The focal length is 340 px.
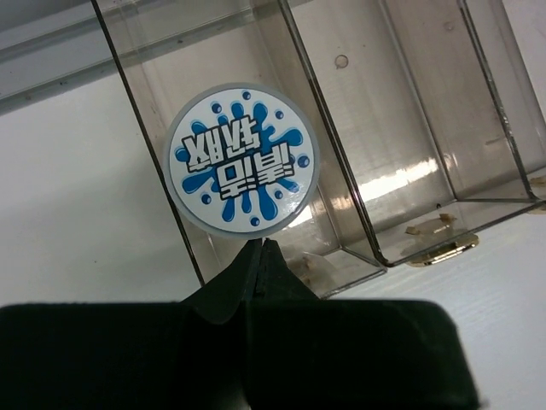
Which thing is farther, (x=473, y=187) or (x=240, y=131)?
(x=473, y=187)

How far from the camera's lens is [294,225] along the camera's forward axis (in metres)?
0.208

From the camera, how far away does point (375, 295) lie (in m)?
0.212

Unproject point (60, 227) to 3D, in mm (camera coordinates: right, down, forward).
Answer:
(-129, 13, 199)

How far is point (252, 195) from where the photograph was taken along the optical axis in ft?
0.439

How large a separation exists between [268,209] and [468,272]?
0.159m

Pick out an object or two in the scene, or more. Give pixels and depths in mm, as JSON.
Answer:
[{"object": "containers", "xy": [401, 128], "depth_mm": 214}, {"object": "blue-and-white cylinder", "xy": [241, 158], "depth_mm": 134}]

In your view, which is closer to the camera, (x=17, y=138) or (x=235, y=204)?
(x=235, y=204)

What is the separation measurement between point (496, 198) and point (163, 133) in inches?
7.77

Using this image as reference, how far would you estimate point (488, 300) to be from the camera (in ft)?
0.715

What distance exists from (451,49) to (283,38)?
110 mm

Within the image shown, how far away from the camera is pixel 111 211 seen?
7.92 inches

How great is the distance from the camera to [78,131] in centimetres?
20.0

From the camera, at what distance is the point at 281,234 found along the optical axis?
0.207 m

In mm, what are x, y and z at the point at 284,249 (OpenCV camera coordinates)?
(5, 27, 207)

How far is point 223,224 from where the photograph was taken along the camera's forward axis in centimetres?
13.3

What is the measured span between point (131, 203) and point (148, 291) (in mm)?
54
